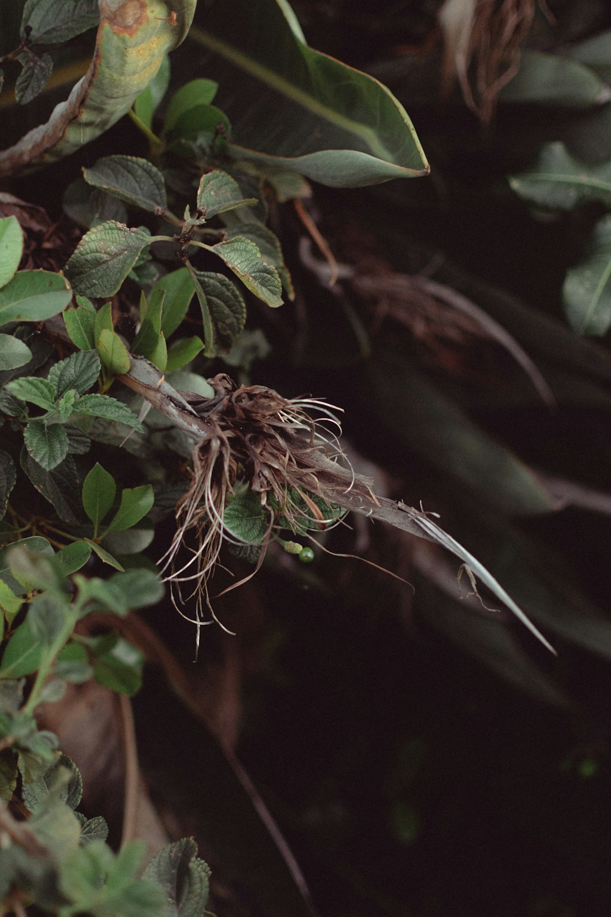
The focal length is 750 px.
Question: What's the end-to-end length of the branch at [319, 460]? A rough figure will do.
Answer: 29 centimetres.

